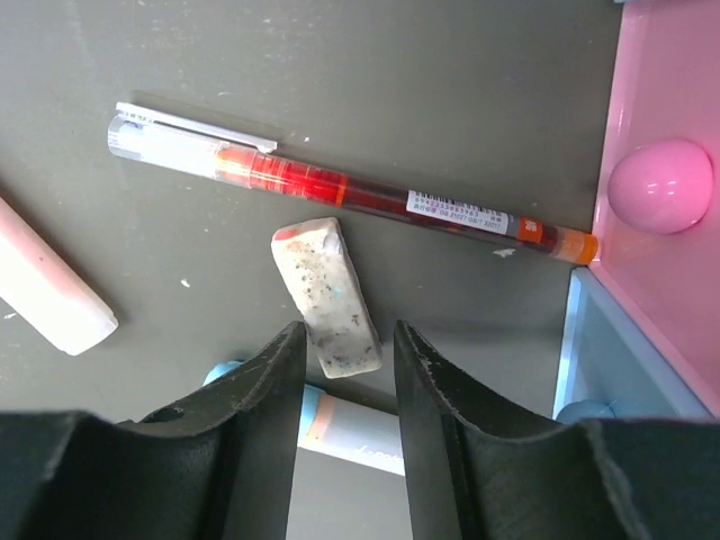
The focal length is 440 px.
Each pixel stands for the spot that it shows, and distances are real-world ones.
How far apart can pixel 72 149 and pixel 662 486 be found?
0.156 m

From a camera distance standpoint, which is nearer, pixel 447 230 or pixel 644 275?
pixel 644 275

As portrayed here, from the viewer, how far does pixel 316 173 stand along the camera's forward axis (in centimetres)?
12.5

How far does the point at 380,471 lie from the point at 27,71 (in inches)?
7.47

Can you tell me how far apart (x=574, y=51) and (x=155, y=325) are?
0.158m

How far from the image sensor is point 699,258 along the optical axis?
0.087 meters

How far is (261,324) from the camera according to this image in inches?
6.21

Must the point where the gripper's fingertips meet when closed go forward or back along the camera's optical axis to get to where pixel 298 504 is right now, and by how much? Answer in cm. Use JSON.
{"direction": "forward", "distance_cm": 5.7}

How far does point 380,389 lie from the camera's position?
0.555 feet

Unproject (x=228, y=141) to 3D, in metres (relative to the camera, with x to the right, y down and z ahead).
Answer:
(-0.037, -0.038, 0.126)

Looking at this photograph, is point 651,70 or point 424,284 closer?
point 651,70

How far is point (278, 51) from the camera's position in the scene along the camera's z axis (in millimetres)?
115

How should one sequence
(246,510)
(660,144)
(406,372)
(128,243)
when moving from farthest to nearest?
(128,243), (406,372), (660,144), (246,510)

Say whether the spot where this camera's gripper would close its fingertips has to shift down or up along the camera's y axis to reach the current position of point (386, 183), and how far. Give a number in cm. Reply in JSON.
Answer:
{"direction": "up", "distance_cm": 4.7}

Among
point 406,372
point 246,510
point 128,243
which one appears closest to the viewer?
point 246,510

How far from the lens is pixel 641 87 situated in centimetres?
10.4

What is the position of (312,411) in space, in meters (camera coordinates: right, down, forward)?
(-0.017, 0.049, 0.158)

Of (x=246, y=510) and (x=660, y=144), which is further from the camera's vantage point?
(x=660, y=144)

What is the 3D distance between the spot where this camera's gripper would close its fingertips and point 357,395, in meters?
0.035

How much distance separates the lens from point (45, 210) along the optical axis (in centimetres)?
14.1

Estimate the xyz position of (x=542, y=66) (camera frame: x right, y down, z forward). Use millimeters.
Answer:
(48, -54, 114)

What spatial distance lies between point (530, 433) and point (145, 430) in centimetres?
5.6

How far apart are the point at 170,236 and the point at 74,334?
0.165ft

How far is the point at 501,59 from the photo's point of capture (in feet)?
0.372

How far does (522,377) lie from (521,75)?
4.09 inches

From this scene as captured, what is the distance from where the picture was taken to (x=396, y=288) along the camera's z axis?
0.484 ft

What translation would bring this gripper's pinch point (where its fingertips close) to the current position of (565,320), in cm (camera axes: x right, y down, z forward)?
(7.4, -0.4, 0.0)
